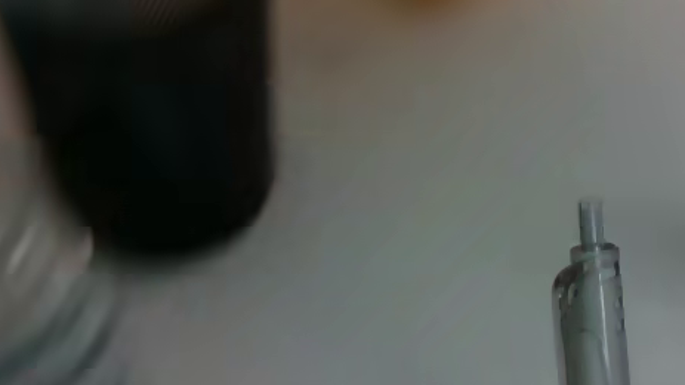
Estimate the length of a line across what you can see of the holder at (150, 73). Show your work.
Real size ≈ 7.1 cm
Opposite edges: (22, 75), (268, 75)
Apparent size = 268 - 22 = 246 px
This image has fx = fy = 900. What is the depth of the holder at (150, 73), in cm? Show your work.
Distance = focal length × real size / apparent size = 900 × 7.1 / 246 = 26.0 cm
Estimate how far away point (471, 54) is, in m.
0.37
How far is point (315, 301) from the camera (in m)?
0.31
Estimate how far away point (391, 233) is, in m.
0.32
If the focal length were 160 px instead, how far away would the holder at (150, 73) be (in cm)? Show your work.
Distance = focal length × real size / apparent size = 160 × 7.1 / 246 = 4.6 cm
